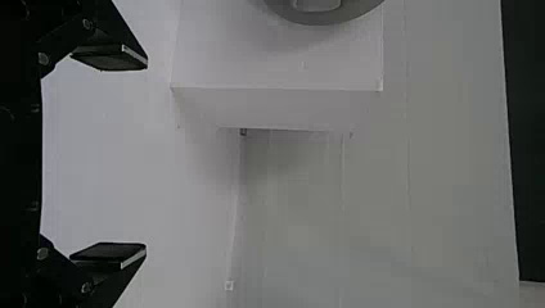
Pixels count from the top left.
i need the depth for the point at (x=329, y=75)
Measure in cm.

Roughly 50.3 centimetres from the viewpoint.

How far back from the lens is the point at (x=523, y=45)? Measure in cm.

The camera is 107.3 centimetres from the point at (x=523, y=45).

what is distance of the point at (x=526, y=64) to the camera
Measure in cm.

Roughly 105.8 centimetres from the viewpoint.

Say the depth of the point at (x=399, y=77). Measure in cm.

Somewhere near 106.5 centimetres.

Estimate the true distance between the point at (x=120, y=184) and the point at (x=526, y=64). Measure in cm.

Around 142.2 centimetres, point to point.

Find out if the point at (x=120, y=184) is farther than 80 centimetres from the camera
(Y/N)

N

